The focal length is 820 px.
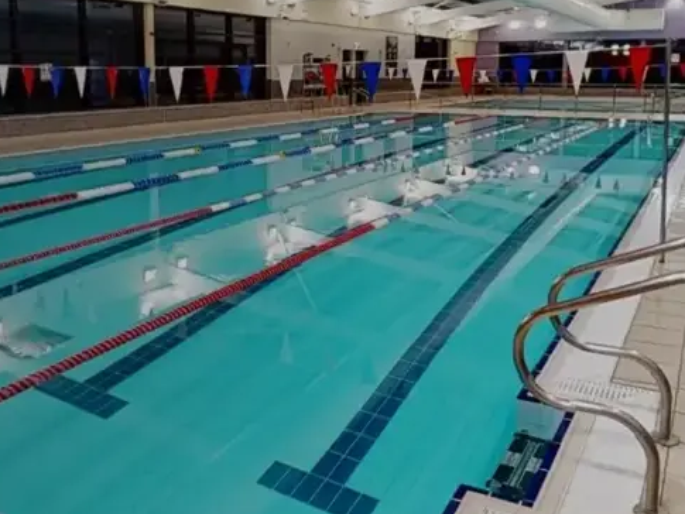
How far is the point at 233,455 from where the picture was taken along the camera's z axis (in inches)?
108

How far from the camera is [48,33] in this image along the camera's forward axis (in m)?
12.2

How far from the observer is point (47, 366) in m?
3.40

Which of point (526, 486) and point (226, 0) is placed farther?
point (226, 0)

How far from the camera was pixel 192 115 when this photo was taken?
46.6ft

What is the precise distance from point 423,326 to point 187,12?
1193 centimetres

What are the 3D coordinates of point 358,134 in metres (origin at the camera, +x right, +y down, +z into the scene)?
(0.24, -1.93, 13.10)

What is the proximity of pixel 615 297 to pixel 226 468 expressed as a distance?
142 cm

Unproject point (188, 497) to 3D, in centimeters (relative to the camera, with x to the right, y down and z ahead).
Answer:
(-47, 74, 245)

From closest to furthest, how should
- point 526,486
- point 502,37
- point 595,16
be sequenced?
point 526,486
point 595,16
point 502,37

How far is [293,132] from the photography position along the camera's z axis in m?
13.2

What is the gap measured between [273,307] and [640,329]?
182 cm

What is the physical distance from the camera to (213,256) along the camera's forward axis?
17.4ft

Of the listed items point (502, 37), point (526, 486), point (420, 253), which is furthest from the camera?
point (502, 37)

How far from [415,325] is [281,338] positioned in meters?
0.69

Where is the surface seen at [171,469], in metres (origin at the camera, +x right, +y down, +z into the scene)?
(-0.56, 0.69, 2.61)

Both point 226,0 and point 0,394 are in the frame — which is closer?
point 0,394

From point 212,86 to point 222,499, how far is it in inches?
406

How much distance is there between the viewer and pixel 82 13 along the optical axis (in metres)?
12.5

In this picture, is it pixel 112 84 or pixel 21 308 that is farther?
pixel 112 84

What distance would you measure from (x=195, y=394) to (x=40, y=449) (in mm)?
664

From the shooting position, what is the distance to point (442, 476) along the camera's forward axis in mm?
2668

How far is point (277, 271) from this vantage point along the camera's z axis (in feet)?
16.2
